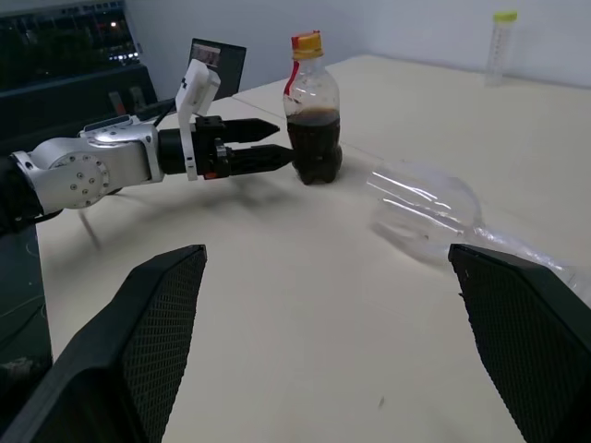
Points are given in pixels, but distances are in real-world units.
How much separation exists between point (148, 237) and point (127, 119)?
0.127 meters

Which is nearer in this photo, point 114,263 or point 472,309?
point 472,309

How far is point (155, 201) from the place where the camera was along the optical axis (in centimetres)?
43.1

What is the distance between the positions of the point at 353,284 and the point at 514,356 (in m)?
0.219

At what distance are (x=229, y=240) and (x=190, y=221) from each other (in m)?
0.060

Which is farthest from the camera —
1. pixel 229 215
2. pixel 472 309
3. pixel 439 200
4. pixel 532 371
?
pixel 229 215

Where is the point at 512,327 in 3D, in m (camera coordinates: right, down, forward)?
(0.046, 0.022, 0.074)

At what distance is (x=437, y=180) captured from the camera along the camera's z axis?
29.0 cm

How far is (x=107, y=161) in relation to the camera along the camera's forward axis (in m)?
0.341

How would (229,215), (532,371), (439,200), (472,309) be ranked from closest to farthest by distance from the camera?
(532,371)
(472,309)
(439,200)
(229,215)

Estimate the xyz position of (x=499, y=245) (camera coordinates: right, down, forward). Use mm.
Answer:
(175, 20, 299)

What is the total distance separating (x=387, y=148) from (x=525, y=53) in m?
0.345

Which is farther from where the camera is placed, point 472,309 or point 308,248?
point 308,248

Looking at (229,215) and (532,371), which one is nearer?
(532,371)

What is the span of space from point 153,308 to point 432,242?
0.292m

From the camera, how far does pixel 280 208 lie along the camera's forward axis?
15.38 inches

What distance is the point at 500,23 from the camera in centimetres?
54.8

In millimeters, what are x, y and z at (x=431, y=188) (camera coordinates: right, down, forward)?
(114, -26, 289)

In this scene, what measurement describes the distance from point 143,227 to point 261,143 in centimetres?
20.6

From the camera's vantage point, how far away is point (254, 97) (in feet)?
2.343

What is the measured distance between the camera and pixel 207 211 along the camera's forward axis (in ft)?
1.319

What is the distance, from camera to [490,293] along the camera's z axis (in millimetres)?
82

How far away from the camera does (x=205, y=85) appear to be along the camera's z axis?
331 mm
